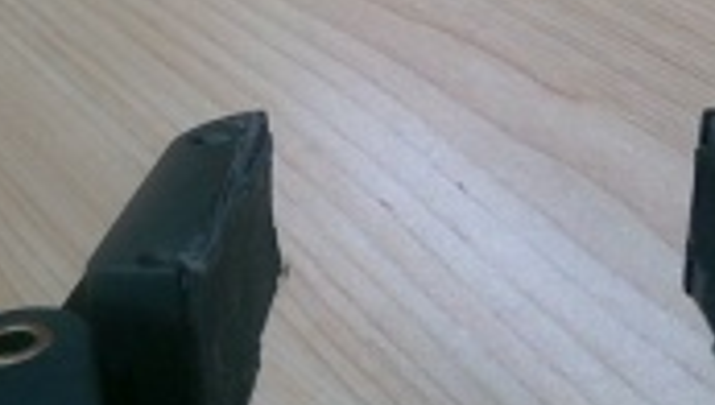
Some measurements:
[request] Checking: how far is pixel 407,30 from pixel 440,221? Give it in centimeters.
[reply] ~5.5 centimeters
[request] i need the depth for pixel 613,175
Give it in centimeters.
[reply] It's about 19.3 centimeters away.
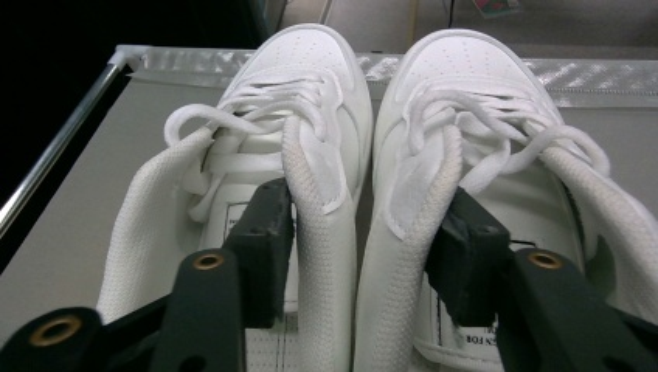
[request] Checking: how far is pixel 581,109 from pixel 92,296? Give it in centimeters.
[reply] ~35.8 centimeters
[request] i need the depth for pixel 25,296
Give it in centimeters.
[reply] It's about 20.7 centimeters away.
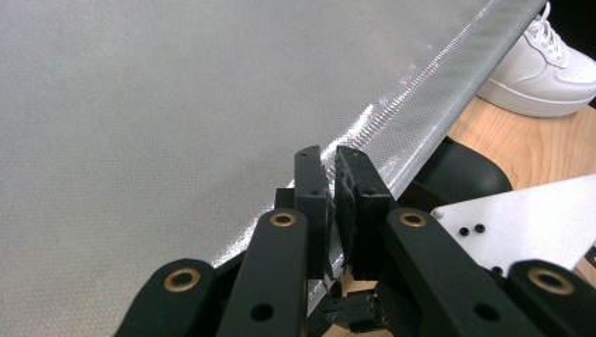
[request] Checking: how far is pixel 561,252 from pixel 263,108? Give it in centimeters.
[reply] ~15.5 centimeters
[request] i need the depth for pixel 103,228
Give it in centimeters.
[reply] It's about 11.7 centimeters away.
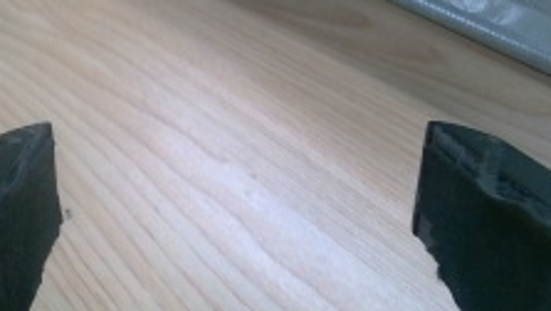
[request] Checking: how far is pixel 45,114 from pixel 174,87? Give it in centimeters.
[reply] ~6.4 centimeters
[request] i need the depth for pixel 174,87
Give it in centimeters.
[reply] It's about 24.6 centimeters away.
